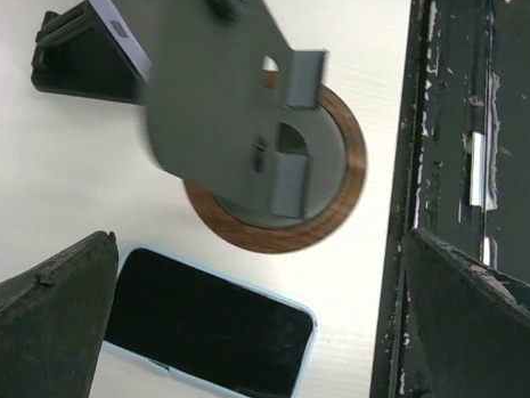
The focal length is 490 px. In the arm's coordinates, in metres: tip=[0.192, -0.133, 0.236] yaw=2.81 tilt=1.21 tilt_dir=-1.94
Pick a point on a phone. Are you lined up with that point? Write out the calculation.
Phone: at (209, 325)
Spot straight below the gripper: (234, 302)
Gap right in the picture ~ -0.018 m
Gap up in the picture ~ -0.016 m
Picture right, in the arm's axes = (cos(yaw), sin(yaw)) = (cos(2.81), sin(2.81)) = (-0.946, 0.326)
Picture up, in the arm's axes = (-sin(yaw), cos(yaw)) = (-0.326, -0.946)
Move = gap right * picture right + gap up * picture up = -0.018 * (-0.946, 0.326) + (-0.016) * (-0.326, -0.946) = (0.022, 0.009) m
Target = tip + move = (0.192, -0.133) + (0.022, 0.009) = (0.214, -0.124) m
Distance to move = sqrt(0.022**2 + 0.009**2) = 0.024 m
Lined up (within 0.02 m)? 0.024 >= 0.02, so no
